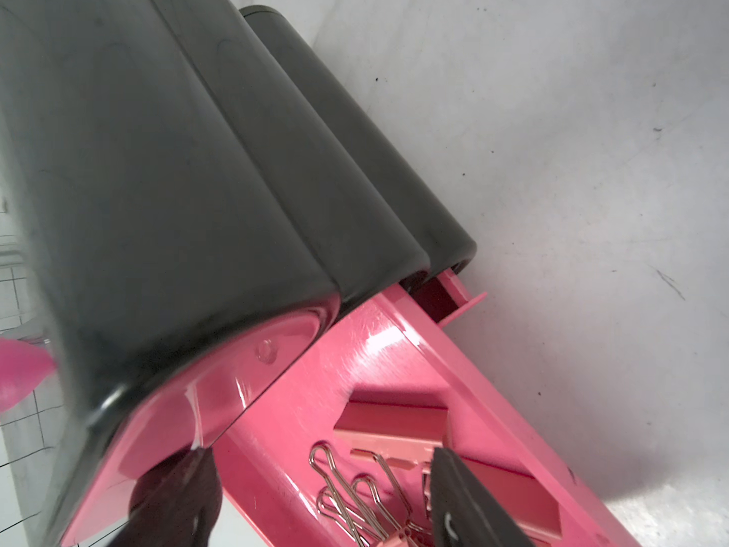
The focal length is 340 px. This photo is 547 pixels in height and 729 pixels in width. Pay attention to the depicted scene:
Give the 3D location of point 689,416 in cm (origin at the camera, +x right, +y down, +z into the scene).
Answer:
(13.3, 5.5, 15.8)

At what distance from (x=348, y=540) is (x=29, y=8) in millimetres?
264

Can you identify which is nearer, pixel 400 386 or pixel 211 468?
pixel 211 468

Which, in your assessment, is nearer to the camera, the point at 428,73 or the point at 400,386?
the point at 400,386

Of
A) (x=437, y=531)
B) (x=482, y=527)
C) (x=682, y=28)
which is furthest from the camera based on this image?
(x=682, y=28)

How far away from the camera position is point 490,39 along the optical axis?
180 millimetres

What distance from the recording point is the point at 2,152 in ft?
0.220

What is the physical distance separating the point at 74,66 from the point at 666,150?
206 millimetres

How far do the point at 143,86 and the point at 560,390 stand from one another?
209 millimetres

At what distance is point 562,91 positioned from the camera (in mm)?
168

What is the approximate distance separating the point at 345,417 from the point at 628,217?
0.152m

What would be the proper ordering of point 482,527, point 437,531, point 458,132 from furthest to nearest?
point 458,132
point 437,531
point 482,527

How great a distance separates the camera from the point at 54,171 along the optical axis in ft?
0.215

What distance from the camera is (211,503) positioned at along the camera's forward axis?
0.294 feet

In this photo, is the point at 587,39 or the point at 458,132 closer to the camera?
the point at 587,39

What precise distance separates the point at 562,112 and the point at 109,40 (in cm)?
18.0

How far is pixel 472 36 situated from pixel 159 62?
161mm

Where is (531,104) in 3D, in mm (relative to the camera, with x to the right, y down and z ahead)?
(79, -76, 174)

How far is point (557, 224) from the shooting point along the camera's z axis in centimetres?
17.5

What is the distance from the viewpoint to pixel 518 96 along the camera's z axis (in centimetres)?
17.7

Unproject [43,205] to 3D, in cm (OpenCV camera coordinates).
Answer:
(-6.8, -1.3, 6.3)

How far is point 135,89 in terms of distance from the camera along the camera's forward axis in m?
0.079

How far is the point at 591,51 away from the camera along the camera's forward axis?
16.1 centimetres
